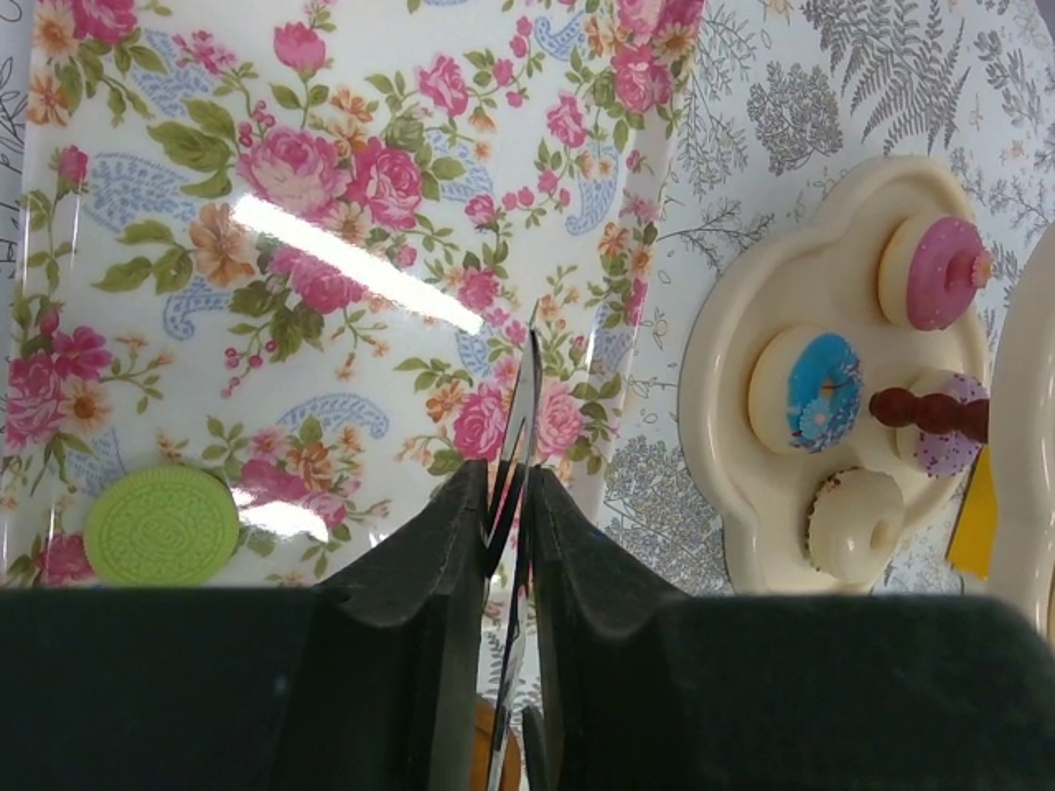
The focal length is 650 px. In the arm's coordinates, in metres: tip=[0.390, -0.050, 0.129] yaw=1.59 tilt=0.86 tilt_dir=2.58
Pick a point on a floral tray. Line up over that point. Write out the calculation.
Floral tray: pixel (305, 218)
Going straight down, the gripper lands at: (358, 405)
Error right in the picture ≈ -0.016 m
Error up in the picture ≈ 0.065 m
Picture right, in the arm's axes = (cos(yaw), sin(yaw)) = (cos(1.59), sin(1.59)) = (-0.019, 1.000)
Picture up, in the arm's axes = (-sin(yaw), cos(yaw)) = (-1.000, -0.019)
Move = error right · picture right + error up · picture up = -0.016 · (-0.019, 1.000) + 0.065 · (-1.000, -0.019) = (-0.065, -0.017) m
New position = tip + move = (0.390, -0.050) + (-0.065, -0.017) = (0.325, -0.067) m
Distance to move = √((-0.065)² + (-0.017)²) = 0.067 m
Lined up to begin with (within 0.02 m)? 0.067 ≥ 0.02, so no
